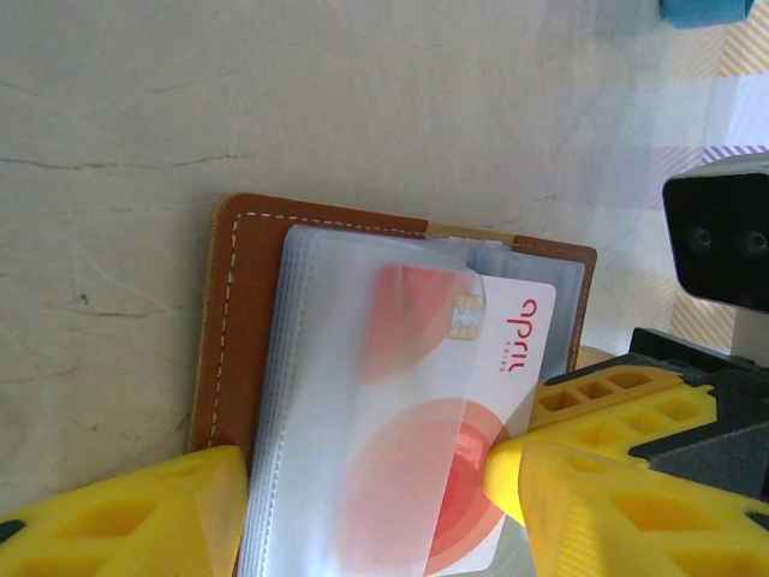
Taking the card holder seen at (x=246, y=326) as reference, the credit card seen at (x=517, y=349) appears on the right side in the photo.
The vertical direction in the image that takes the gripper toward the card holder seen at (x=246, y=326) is up.
